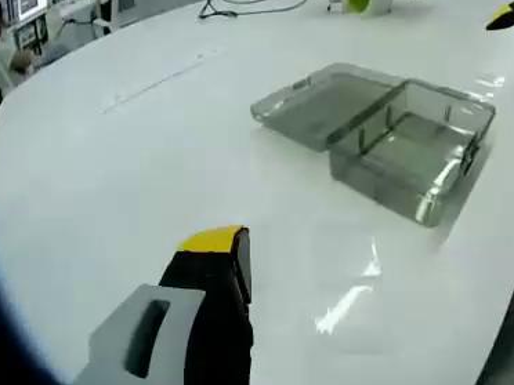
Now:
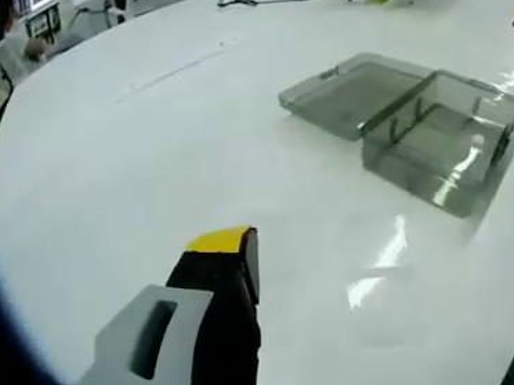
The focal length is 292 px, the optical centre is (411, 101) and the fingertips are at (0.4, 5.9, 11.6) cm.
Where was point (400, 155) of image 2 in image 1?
[366, 165]
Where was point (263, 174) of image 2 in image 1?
[237, 185]
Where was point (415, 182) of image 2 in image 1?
[383, 192]
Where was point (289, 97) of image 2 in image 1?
[261, 109]
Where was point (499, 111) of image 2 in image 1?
[475, 119]
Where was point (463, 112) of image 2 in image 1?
[436, 120]
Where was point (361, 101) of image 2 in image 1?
[332, 111]
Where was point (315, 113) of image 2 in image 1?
[287, 125]
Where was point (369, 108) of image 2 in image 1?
[339, 118]
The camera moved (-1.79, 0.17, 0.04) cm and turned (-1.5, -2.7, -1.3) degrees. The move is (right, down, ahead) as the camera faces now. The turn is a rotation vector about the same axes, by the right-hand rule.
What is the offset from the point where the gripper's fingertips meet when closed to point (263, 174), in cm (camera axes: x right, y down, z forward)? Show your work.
Match in image 1: (237, 185)
Lens distortion: too large to triangulate
Depth ≈ 24.5 cm
Right of the camera ≈ -14.1 cm
Down from the camera ≈ 7.0 cm
From the fingertips = (right, down, depth) - fingertips = (-14.1, 7.0, 24.5) - (0.4, 5.9, 11.6) = (-14.5, 1.1, 12.9) cm
Is that point where the fingertips would close? no
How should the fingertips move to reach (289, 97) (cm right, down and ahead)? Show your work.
Match in image 1: (261, 109)
Lens distortion: too large to triangulate
Depth ≈ 30.4 cm
Right of the camera ≈ -13.5 cm
Down from the camera ≈ -0.4 cm
From the fingertips = (right, down, depth) - fingertips = (-13.5, -0.4, 30.4) - (0.4, 5.9, 11.6) = (-13.9, -6.3, 18.8) cm
Is that point where the fingertips would close? no
